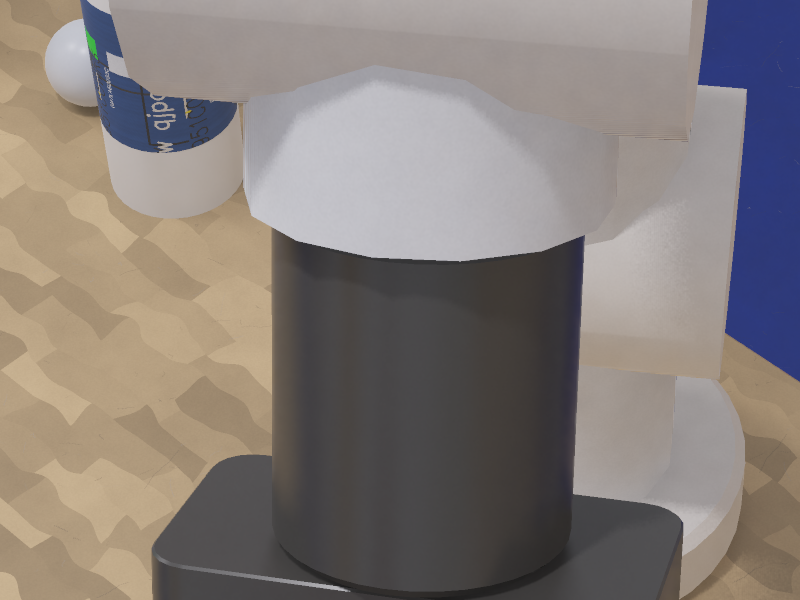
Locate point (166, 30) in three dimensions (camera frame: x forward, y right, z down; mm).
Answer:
(489, -45, -51)

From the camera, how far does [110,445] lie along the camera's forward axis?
1.03m

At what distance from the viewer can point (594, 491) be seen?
944 millimetres

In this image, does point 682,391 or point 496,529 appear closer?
point 496,529

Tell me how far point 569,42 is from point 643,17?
1.5cm

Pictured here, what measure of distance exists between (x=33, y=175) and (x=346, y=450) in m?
0.64

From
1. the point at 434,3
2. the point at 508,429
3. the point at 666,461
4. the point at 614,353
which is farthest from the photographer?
the point at 666,461

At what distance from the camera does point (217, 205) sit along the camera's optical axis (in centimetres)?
112.2

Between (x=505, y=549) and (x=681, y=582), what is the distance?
0.43 metres

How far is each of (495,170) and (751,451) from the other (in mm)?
542

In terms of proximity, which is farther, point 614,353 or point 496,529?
point 614,353

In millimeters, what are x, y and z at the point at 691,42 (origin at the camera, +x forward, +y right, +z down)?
(479, 55, -48)

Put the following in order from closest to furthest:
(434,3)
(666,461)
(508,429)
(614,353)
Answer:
(434,3), (508,429), (614,353), (666,461)

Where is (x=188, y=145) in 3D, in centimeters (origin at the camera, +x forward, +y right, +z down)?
(108.9, -9.0, -6.6)

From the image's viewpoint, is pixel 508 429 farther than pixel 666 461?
No

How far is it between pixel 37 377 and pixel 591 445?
258 millimetres

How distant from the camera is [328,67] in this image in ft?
1.61

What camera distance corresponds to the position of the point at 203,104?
1077mm

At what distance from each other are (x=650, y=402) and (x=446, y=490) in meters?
0.40

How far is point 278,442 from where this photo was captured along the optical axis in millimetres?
546

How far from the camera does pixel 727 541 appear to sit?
0.97 m

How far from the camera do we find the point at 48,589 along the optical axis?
98.5 cm

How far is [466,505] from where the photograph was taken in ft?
1.73
